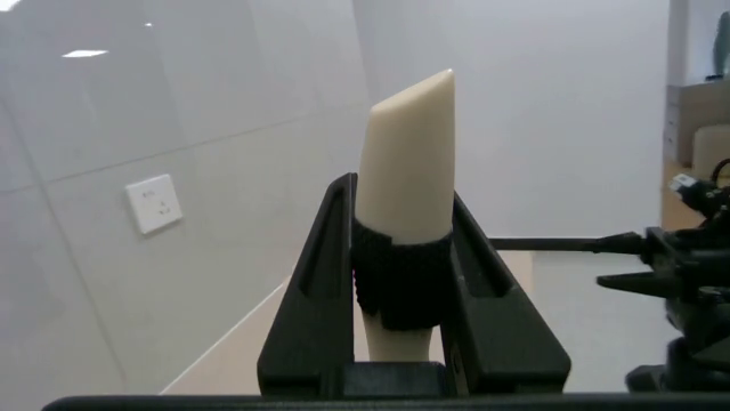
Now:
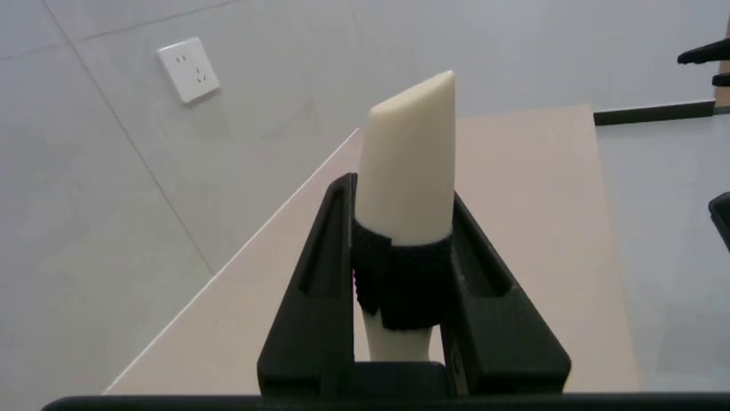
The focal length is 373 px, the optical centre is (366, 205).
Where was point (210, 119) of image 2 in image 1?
[166, 247]
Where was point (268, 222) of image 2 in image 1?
[210, 349]
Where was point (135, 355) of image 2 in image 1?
out of view
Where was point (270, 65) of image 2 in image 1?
[237, 195]
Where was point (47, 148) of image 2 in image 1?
out of view
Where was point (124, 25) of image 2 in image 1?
[99, 167]
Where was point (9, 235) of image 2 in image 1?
out of view
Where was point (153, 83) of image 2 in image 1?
[114, 217]
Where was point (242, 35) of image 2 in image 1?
[213, 170]
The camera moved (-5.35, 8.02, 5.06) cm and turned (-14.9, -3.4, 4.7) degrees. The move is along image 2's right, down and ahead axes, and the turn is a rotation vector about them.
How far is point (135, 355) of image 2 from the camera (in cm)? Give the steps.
In image 1: out of view, so can't triangulate
Estimated depth ≈ 52.3 cm
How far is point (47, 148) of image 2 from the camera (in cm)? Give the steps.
In image 1: out of view, so can't triangulate
Estimated depth ≈ 44.4 cm
